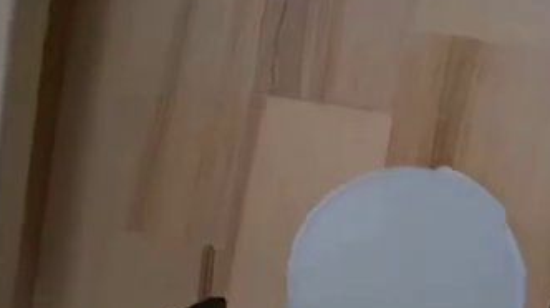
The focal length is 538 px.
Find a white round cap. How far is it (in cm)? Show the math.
Location: (408, 282)
Edges: (289, 284), (524, 284)
Size in the image = 524 − 289 = 235 px
Real size ≈ 4.4 cm
Depth = focal length × real size ÷ size in the image = 538 × 4.4 ÷ 235 = 10.1 cm
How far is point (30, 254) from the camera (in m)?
0.185
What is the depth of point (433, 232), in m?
0.100
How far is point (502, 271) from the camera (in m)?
0.098
